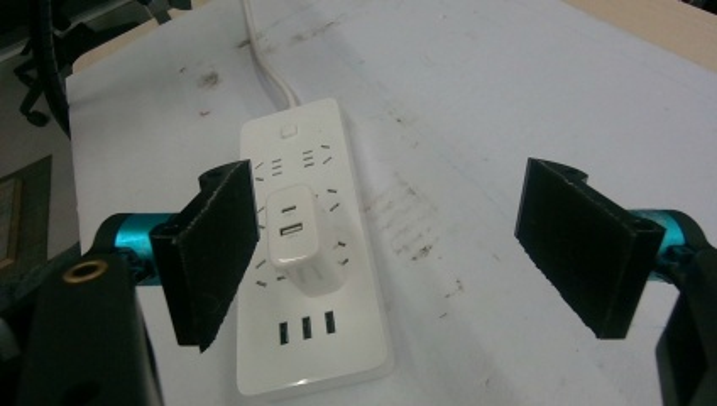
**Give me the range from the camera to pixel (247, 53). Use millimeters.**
427mm

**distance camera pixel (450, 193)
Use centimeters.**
26.9cm

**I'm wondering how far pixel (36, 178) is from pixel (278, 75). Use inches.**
63.3in

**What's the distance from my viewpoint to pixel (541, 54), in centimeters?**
32.5cm

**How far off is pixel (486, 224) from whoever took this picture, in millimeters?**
251mm

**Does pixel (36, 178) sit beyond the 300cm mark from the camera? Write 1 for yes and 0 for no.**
0

